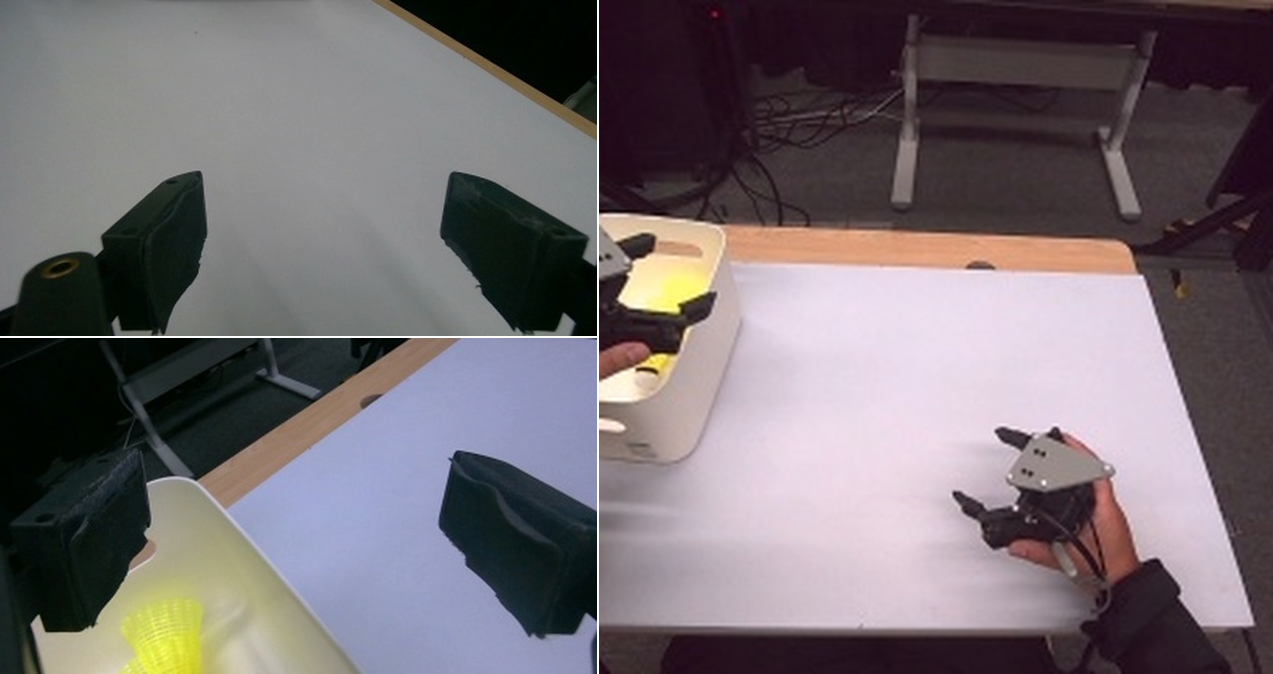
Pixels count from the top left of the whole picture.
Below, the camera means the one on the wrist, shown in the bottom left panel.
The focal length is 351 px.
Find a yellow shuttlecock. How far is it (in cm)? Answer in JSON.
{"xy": [163, 629], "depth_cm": 26.0}
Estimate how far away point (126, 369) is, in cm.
159.7
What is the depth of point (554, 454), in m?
0.36
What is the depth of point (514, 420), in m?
0.41
